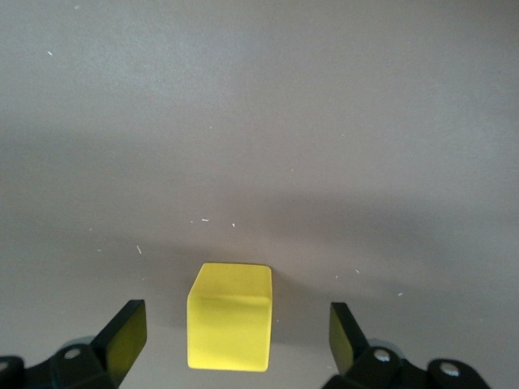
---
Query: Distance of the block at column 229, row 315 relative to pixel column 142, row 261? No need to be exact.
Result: About 3 in
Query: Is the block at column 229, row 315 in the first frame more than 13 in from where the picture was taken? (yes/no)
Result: No
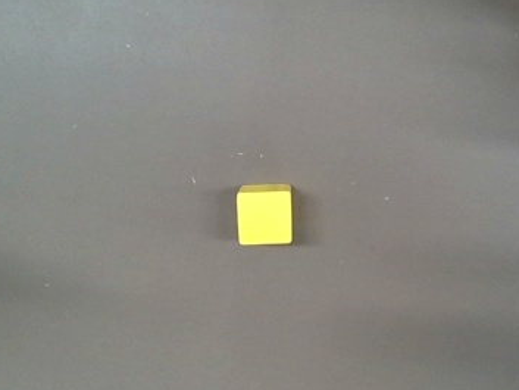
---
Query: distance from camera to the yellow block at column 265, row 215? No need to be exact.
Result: About 20 in
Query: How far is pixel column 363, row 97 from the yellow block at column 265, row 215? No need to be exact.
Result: About 6 in
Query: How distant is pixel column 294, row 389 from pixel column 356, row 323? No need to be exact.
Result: About 4 in
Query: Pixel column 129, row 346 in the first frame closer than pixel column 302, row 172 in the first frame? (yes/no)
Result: Yes
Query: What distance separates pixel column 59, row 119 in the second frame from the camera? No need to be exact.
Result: About 23 in
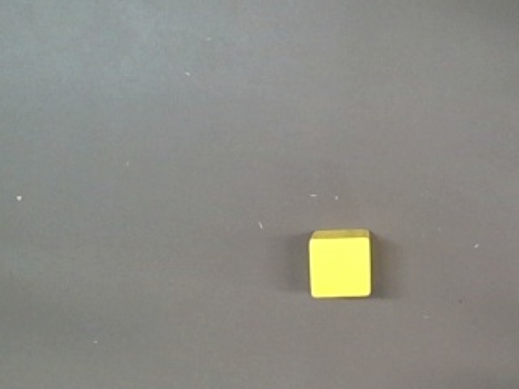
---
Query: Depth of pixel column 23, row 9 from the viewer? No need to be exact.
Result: About 24 in
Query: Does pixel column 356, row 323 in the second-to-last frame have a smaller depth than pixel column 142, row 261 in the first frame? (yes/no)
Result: No
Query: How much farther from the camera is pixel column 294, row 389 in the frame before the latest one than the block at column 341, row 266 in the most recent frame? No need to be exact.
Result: 3 in
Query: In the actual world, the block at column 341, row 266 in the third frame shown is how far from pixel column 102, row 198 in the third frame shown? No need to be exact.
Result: About 9 in
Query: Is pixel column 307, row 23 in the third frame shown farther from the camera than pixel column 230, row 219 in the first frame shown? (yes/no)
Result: Yes
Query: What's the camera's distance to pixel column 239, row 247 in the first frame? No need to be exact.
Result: About 8 in
